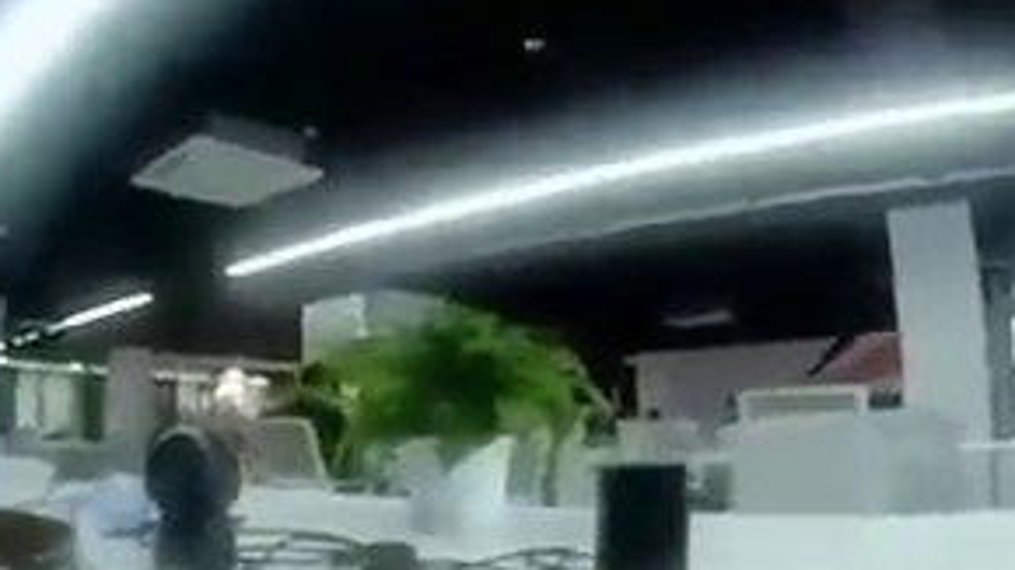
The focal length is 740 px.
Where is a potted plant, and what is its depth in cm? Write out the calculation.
Position in the image: (442, 393)
Edges: (390, 462), (532, 333)
Apparent size = √((532 - 390)² + (462 - 333)²) = 192 px
Actual size ≈ 26.6 cm
Depth = focal length × actual size / apparent size = 740 × 26.6 / 192 = 102.5 cm
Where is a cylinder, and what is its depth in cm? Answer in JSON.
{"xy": [642, 491], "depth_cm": 23.1}
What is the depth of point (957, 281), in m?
4.13
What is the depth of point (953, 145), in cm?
364.8
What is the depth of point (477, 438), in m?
0.95
